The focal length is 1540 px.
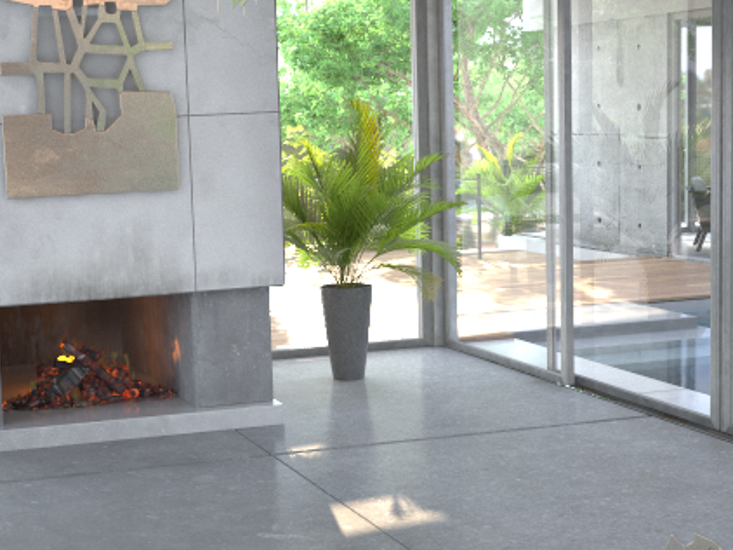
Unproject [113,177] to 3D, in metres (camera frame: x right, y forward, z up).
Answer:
(-1.32, 7.98, 0.51)

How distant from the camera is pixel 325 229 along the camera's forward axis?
9.63m

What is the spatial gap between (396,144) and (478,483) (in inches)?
167

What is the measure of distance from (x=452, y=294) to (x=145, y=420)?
3308 mm

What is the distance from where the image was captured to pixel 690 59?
26.7 ft

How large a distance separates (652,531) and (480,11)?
4824 millimetres

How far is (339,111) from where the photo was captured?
422 inches

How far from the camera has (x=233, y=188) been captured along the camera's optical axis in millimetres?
8261

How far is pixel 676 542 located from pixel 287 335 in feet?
25.0

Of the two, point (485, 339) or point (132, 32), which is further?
point (485, 339)

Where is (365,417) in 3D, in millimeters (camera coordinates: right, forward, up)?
(-8, 8619, -796)

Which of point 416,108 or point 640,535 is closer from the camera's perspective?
point 640,535

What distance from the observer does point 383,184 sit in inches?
391

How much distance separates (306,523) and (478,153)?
14.5ft

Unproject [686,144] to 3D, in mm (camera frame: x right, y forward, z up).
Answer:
(1645, 8208, 670)

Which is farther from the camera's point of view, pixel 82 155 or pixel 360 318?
pixel 360 318

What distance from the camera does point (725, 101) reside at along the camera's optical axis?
7.86 meters

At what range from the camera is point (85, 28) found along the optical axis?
7.87 metres

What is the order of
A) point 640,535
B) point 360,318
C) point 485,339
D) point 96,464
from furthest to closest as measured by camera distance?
point 485,339 > point 360,318 > point 96,464 > point 640,535

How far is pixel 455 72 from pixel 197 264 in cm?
312

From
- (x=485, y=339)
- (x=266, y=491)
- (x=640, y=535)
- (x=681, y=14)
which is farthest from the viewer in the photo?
(x=485, y=339)

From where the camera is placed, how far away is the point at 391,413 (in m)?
8.71

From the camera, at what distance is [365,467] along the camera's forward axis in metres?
7.43
